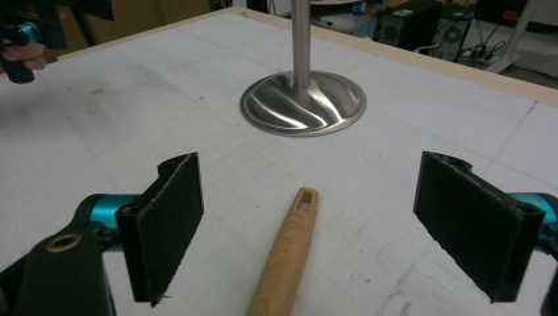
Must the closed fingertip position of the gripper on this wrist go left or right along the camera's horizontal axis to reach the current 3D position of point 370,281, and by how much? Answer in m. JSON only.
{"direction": "right", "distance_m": 0.048}

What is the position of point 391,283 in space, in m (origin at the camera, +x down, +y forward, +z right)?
(0.077, 0.174, 0.069)

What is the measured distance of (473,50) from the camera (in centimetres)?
182.9

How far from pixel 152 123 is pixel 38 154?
11.5cm

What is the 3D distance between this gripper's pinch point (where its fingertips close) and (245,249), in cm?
10.8

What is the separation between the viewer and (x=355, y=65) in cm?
40.4

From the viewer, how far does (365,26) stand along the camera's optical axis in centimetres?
247.9

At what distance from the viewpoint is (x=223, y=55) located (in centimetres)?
45.9

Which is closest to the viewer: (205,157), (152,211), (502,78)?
(152,211)

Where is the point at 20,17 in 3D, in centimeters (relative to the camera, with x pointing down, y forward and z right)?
(-11.9, 24.4, -22.1)

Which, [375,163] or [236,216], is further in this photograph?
[375,163]

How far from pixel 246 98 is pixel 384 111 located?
6.29 inches

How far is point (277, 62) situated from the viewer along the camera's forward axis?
0.426m

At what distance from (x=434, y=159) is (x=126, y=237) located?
0.092 m

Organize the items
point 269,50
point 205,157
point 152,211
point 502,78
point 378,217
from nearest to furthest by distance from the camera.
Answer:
point 152,211 → point 378,217 → point 205,157 → point 502,78 → point 269,50

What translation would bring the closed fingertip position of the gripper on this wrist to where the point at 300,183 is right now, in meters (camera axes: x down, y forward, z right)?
(0.015, 0.127, 0.010)

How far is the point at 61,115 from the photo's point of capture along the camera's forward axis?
13.83 inches

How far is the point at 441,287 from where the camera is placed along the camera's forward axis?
17.0 cm

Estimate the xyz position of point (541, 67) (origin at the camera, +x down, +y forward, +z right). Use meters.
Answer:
(-0.541, 1.713, 1.583)

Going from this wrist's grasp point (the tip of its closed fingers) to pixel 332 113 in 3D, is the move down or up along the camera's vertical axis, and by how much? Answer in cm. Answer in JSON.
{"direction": "up", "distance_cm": 5.3}

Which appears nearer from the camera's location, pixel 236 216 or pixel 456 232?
pixel 456 232

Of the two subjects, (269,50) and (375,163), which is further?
(269,50)

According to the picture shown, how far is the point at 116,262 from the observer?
202 mm

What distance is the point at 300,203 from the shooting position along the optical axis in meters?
0.217

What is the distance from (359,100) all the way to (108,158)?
27.0 centimetres

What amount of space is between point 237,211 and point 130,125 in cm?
18.5

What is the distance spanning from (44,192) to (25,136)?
119 millimetres
